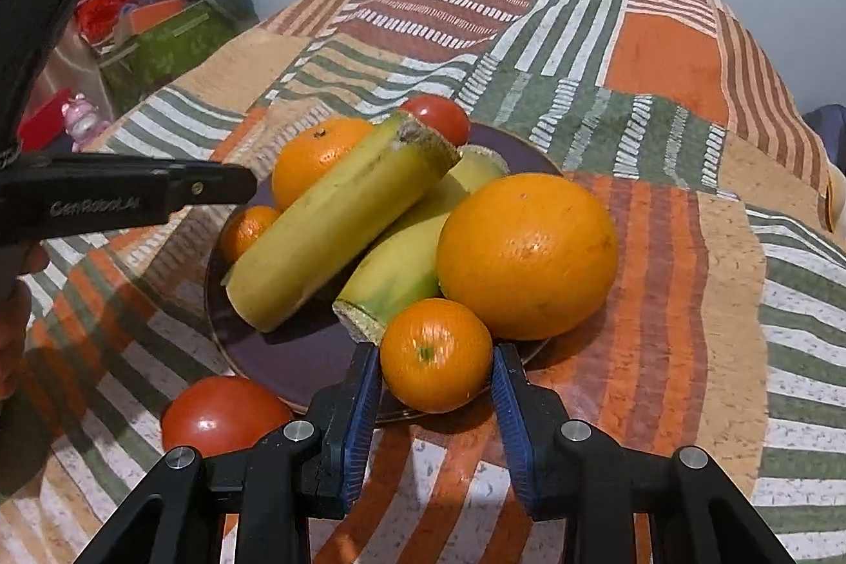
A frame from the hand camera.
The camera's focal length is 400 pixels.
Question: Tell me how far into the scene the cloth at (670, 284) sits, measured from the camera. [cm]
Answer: ~16 centimetres

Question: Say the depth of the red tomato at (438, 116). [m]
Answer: ~0.20 metres

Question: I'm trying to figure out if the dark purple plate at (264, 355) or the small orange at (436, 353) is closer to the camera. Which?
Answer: the small orange

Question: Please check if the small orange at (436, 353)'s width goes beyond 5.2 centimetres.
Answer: no

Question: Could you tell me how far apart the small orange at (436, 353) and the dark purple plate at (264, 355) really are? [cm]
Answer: ~9 centimetres

